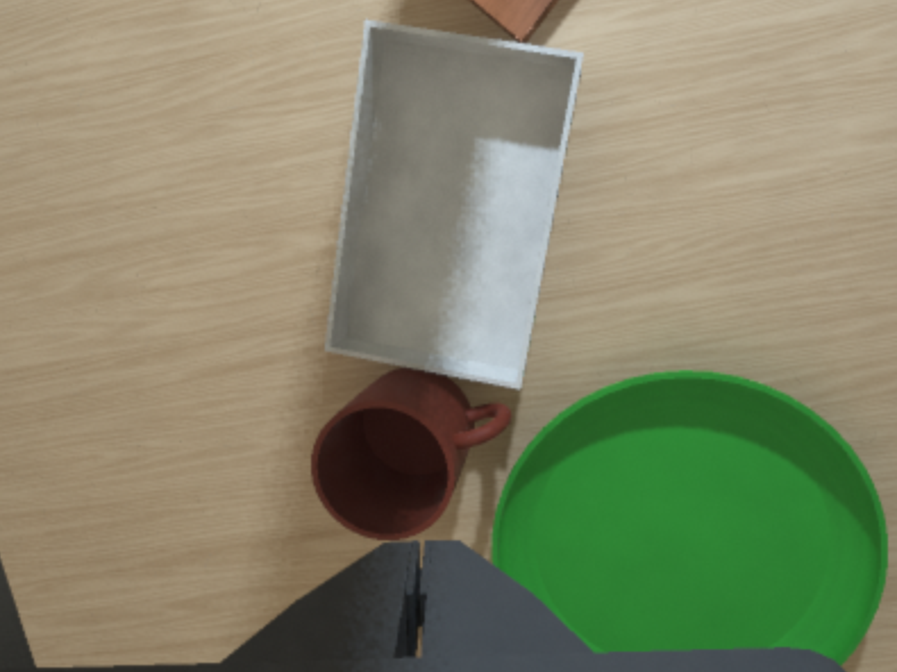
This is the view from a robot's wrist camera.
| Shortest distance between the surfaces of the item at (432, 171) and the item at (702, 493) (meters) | 0.031 |
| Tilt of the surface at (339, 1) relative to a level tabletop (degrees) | 0 |
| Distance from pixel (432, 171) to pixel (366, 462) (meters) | 0.205 |
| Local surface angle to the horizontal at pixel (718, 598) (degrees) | 0 |
